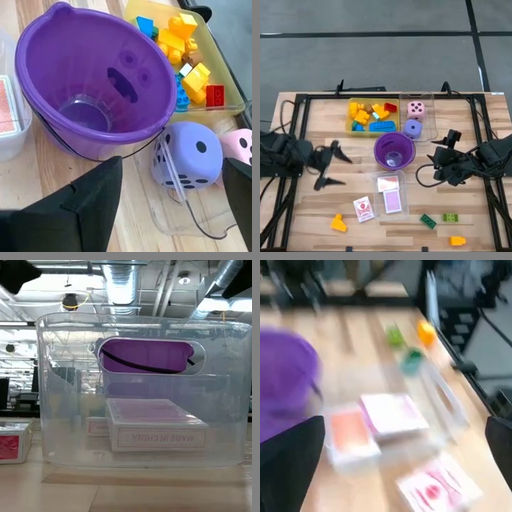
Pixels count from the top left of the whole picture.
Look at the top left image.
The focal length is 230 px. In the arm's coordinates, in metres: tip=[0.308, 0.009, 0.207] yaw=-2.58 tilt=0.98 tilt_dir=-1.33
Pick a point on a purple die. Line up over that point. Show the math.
Purple die: pixel (187, 157)
Spot straight below the gripper: (83, 227)
Error right in the picture ≈ 0.104 m
Error up in the picture ≈ 0.079 m
Picture right, in the arm's axes = (cos(yaw), sin(yaw)) = (cos(-2.58), sin(-2.58)) = (-0.846, -0.533)
Picture up, in the arm's axes = (-sin(yaw), cos(yaw)) = (0.533, -0.846)
Move = error right · picture right + error up · picture up = 0.104 · (-0.846, -0.533) + 0.079 · (0.533, -0.846) = (-0.046, -0.122) m
New position = tip + move = (0.308, 0.009) + (-0.046, -0.122) = (0.262, -0.113) m
Distance to move = √((-0.046)² + (-0.122)²) = 0.130 m
Lined up before the move (within 0.02 m)? 0.130 ≥ 0.02, so no
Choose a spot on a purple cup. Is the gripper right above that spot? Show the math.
Purple cup: pixel (96, 77)
Spot straight below the gripper: (83, 227)
Error right in the picture ≈ -0.022 m, after correcting for the viewing angle (in raw pixels, the point is right of the landing spot)
Error up in the picture ≈ 0.197 m
Picture right, in the arm's axes = (cos(yaw), sin(yaw)) = (cos(-2.58), sin(-2.58)) = (-0.846, -0.533)
Picture up, in the arm's axes = (-sin(yaw), cos(yaw)) = (0.533, -0.846)
Move = error right · picture right + error up · picture up = -0.022 · (-0.846, -0.533) + 0.197 · (0.533, -0.846) = (0.124, -0.155) m
New position = tip + move = (0.308, 0.009) + (0.124, -0.155) = (0.432, -0.146) m
Distance to move = √(0.124² + (-0.155)²) = 0.198 m
Lined up (within 0.02 m)? 0.198 ≥ 0.02, so no
